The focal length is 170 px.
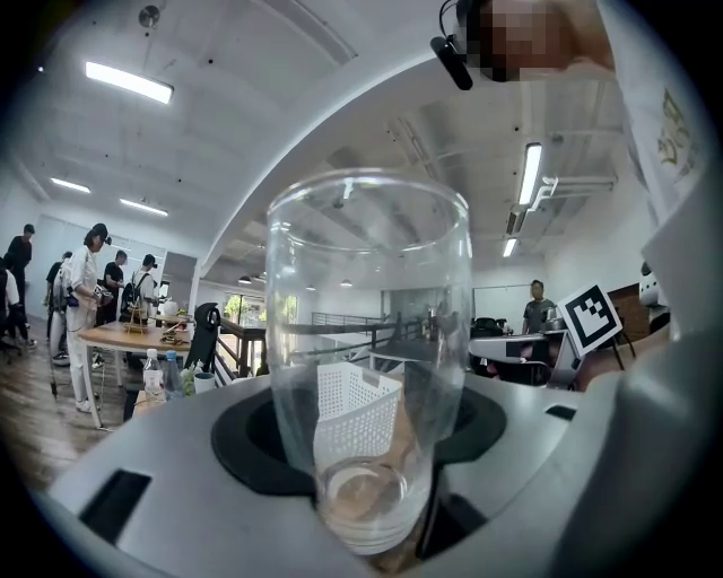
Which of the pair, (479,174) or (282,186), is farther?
(479,174)

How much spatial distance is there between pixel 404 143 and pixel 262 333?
266.3cm

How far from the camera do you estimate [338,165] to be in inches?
98.35

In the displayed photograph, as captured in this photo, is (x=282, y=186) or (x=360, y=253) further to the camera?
(x=282, y=186)

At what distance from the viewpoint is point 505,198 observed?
252.2 centimetres

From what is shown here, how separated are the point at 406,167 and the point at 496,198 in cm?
193.6

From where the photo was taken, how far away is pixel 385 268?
6.6 centimetres

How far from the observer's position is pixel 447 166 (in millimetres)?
2159

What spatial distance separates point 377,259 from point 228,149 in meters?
3.713

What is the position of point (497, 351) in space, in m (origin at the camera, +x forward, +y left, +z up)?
(0.163, -0.163, -0.080)

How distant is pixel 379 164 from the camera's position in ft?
8.303

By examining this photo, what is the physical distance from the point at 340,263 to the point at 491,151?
317.0 cm

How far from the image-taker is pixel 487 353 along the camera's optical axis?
173mm

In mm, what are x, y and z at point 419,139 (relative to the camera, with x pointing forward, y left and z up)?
(1760, -779, 1912)

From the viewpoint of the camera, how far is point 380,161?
2.470 m

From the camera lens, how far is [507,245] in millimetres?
3318
